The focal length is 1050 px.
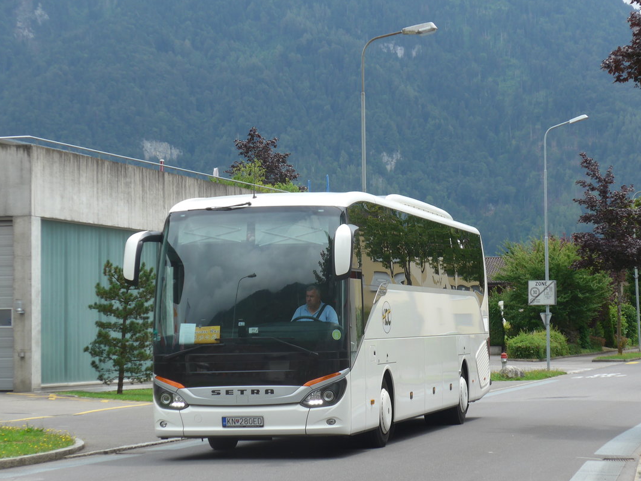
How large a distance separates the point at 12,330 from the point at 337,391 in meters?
15.0

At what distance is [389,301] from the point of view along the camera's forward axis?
14.5 metres

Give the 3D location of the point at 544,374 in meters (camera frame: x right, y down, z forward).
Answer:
(7.74, 4.62, 36.00)

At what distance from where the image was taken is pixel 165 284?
509 inches

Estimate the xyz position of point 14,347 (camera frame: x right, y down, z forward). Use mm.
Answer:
(-7345, 2563, 25181)

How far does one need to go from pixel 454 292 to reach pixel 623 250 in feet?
104

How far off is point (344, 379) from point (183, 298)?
219 centimetres

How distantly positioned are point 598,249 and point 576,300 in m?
4.79

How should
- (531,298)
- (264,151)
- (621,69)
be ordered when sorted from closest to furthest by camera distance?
(621,69)
(531,298)
(264,151)

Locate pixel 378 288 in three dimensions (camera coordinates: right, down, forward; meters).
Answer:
(0.78, 0.65, 14.06)

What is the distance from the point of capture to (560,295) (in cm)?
5186

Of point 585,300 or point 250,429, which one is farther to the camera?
point 585,300

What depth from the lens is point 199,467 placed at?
12.0m

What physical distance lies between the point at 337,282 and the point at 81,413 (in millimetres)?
8833

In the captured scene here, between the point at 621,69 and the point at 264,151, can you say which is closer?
the point at 621,69

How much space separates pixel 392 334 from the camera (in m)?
14.6

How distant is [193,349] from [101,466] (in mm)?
1718

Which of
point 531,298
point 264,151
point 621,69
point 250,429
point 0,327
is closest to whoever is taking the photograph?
point 250,429

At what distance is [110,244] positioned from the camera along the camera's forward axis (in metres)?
29.4

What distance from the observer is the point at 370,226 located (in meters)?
14.2

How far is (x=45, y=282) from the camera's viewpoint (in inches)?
1031

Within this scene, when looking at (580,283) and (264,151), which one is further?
(264,151)

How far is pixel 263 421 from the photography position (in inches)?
487
